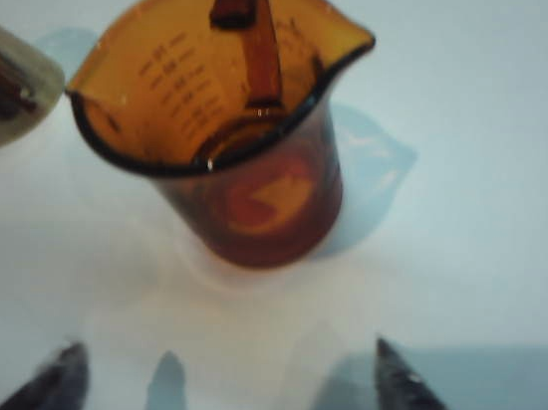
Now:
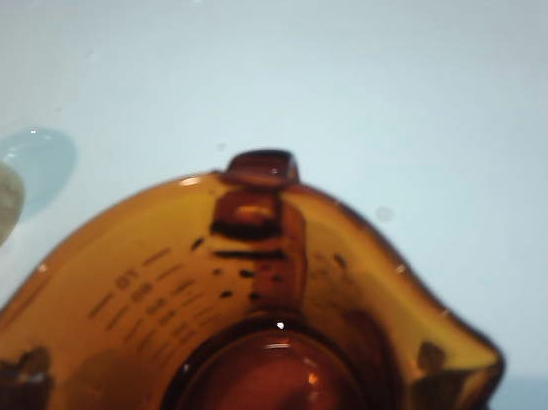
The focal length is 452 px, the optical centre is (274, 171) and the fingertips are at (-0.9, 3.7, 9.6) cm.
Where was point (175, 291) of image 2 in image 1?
[191, 74]
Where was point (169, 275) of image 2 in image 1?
[187, 57]
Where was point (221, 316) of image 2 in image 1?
[224, 109]
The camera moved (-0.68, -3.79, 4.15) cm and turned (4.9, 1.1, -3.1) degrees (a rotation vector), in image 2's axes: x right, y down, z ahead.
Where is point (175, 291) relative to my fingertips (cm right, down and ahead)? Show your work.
In image 1: (191, 74)
Lens distortion: small
With the camera's turn undone = (191, 74) rotated by (-4.9, -1.1, 3.1) degrees = (188, 109)
Disparity in y = 109 - 291 = -182 px
Pixels from centre = 109 - 171 = -62 px
Depth = (focal length * move down - pixels from centre * move ahead) / disparity = (452 * (-3.79) - (-62) * 4.15) / (-182) = (-1713.08 - (-257.3)) / (-182) = -1455.78 / (-182) = 8.0 cm
Right of the camera = (x - centre x) * depth / focal length = (175 - 274) * 8.0 / 452 = -1.8 cm
Down from the camera = (y - centre y) * depth / focal length = (291 - 171) * 8.0 / 452 = 2.1 cm
Offset = (right, down, depth) - fingertips = (-1.8, 2.1, 8.0) - (-0.9, 3.7, 9.6) = (-0.9, -1.6, -1.6) cm
Between the fingers? no
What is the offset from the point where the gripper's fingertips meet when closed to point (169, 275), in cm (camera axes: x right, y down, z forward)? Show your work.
In image 1: (187, 57)
Lens distortion: small
With the camera's turn undone = (187, 57) rotated by (-4.9, -1.1, 3.1) degrees = (185, 92)
Disparity in y = 92 - 275 = -183 px
Pixels from centre = 92 - 171 = -79 px
Depth = (focal length * move down - pixels from centre * move ahead) / disparity = (452 * (-3.79) - (-79) * 4.15) / (-183) = (-1713.08 - (-327.85)) / (-183) = -1385.23 / (-183) = 7.6 cm
Right of the camera = (x - centre x) * depth / focal length = (169 - 274) * 7.6 / 452 = -1.8 cm
Down from the camera = (y - centre y) * depth / focal length = (275 - 171) * 7.6 / 452 = 1.7 cm
Offset = (right, down, depth) - fingertips = (-1.8, 1.7, 7.6) - (-0.9, 3.7, 9.6) = (-0.9, -2.0, -2.0) cm
Between the fingers? no
